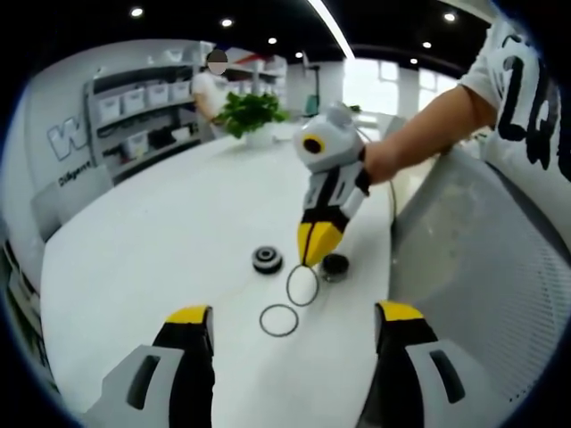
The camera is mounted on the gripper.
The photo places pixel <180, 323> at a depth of 7.6 cm.
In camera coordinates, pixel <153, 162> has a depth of 200.1 cm.
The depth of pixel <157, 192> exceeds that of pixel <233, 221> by 16.7 cm.
